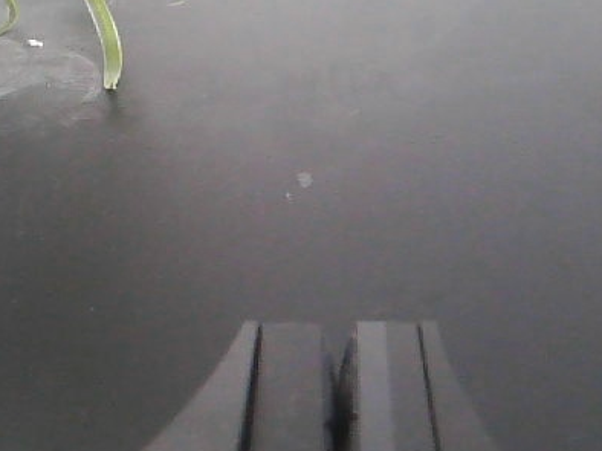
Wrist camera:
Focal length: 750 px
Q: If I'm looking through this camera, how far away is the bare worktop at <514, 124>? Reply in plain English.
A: 16.8 in, roughly.
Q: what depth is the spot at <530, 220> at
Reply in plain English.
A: I'd say 14.1 in.
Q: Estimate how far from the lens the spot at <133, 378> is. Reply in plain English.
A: Looks like 12.0 in.
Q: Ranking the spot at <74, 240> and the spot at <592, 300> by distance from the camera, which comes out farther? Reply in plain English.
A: Probably the spot at <74, 240>.
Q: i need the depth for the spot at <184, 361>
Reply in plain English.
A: It's roughly 12.1 in from the lens.
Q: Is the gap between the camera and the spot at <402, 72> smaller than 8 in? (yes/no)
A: no
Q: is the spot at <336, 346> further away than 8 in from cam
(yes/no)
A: yes
